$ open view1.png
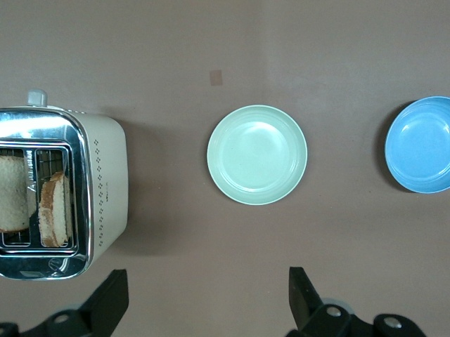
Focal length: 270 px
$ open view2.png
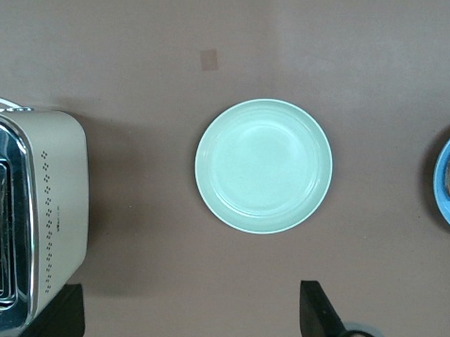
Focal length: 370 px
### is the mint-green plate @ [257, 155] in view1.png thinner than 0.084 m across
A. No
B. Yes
A

